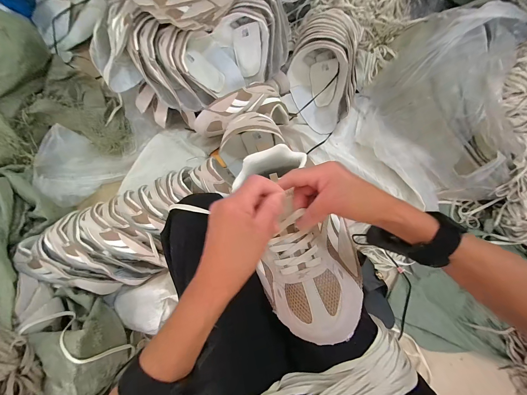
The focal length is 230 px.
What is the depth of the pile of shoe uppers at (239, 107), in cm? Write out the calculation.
Opposite edges: (192, 128), (287, 110)
True span ~ 27.5 cm
Apparent span = sqrt((287 - 192)**2 + (128 - 110)**2) = 97 px
Distance = focal length * true span / apparent span = 230 * 27.5 / 97 = 65.2 cm
